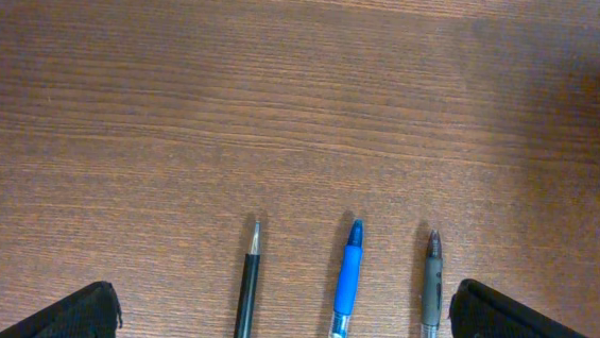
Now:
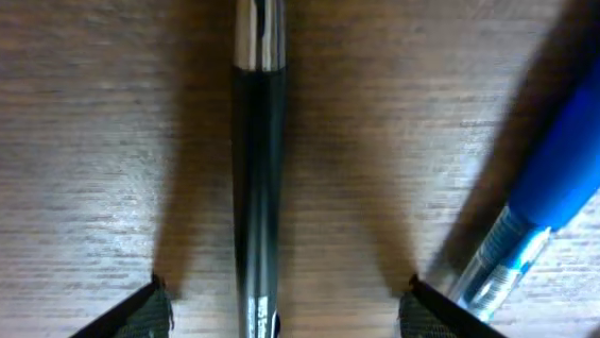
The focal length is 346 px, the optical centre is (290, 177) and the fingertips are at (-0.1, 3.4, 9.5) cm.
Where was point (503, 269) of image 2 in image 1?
[336, 335]
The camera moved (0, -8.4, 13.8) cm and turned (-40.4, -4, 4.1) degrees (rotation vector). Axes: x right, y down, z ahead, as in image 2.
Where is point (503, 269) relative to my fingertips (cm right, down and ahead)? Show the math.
Match in image 1: (336, 335)
Lens distortion: small
Corrected for the turn = (336, 335) rotated by (40.4, 4, -4.1) degrees = (361, 75)
Disparity in y = 75 - 269 = -194 px
Pixels from centre = 75 - 177 = -102 px
Depth = (focal length * move down - pixels from centre * move ahead) / disparity = (346 * (-8.4) - (-102) * 13.8) / (-194) = (-2906.4 - (-1407.6)) / (-194) = -1498.8 / (-194) = 7.7 cm
Right of the camera = (x - centre x) * depth / focal length = (503 - 290) * 7.7 / 346 = 4.7 cm
Down from the camera = (y - centre y) * depth / focal length = (269 - 177) * 7.7 / 346 = 2.0 cm
Offset = (right, down, depth) - fingertips = (4.7, 2.0, 7.7) - (-0.1, 3.4, 9.5) = (4.8, -1.4, -1.8) cm
Between the fingers? no
